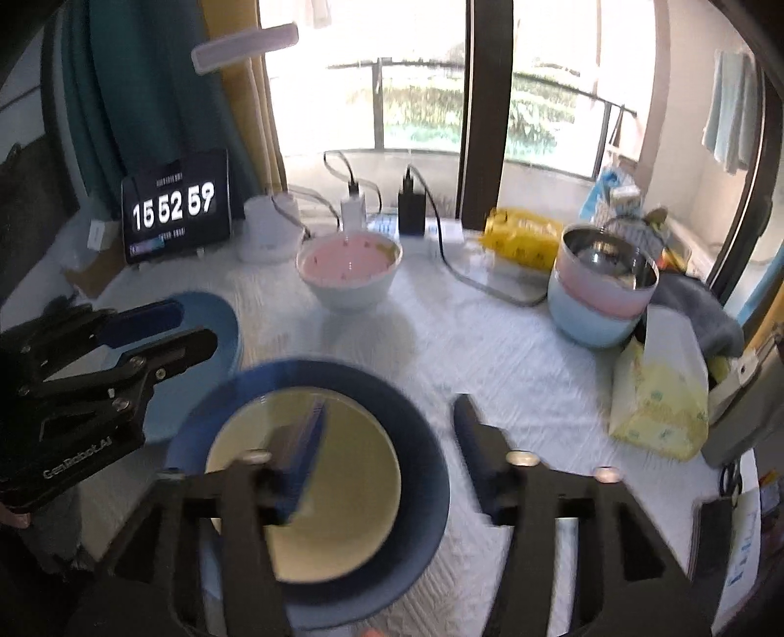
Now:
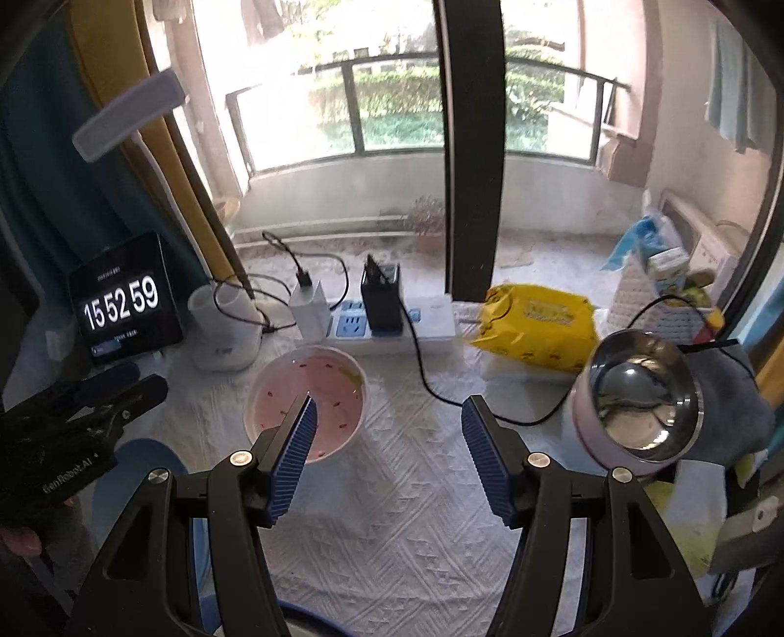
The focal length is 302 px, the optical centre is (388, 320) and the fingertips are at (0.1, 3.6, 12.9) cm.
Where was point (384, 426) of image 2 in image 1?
[406, 293]
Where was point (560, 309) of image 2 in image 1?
[544, 225]
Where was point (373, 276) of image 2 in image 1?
[408, 187]
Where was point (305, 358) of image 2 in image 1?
[348, 237]
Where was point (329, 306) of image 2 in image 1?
[366, 215]
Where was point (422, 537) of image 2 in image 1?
[439, 371]
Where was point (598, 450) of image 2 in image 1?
[577, 286]
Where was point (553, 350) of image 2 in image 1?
[539, 250]
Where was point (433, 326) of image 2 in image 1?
[447, 235]
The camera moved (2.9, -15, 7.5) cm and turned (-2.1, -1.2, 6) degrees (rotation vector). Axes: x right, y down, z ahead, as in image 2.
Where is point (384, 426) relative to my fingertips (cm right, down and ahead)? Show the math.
Same point in image 1: (406, 293)
Lens distortion: small
Without the rotation = (406, 293) rotated by (2.1, 1.2, -6) degrees = (409, 280)
Parallax in y = 280 - 426 = -146 px
Pixels from centre = 280 - 320 = -40 px
Depth = (focal length * move down - pixels from centre * move ahead) / parallax = (302 * (-15) - (-40) * 7.5) / (-146) = (-4530 - (-300)) / (-146) = -4230 / (-146) = 29.0 cm
Right of the camera: about -0.4 cm
Down from the camera: about 10.6 cm
Offset = (right, down, depth) - fingertips = (-0.4, 10.6, 29.0) - (0.1, 3.6, 12.9) = (-0.5, 7.0, 16.1) cm
Would closing now pinch that exact spot? no
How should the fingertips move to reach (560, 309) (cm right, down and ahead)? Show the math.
Same point in image 1: (544, 225)
Lens distortion: too large to triangulate
Depth by eye: about 27.0 cm
Right of the camera: about 17.4 cm
Down from the camera: about -1.1 cm
Offset = (right, down, depth) - fingertips = (17.4, -1.1, 27.0) - (0.1, 3.6, 12.9) = (17.3, -4.7, 14.1) cm
Would closing now pinch that exact spot? no
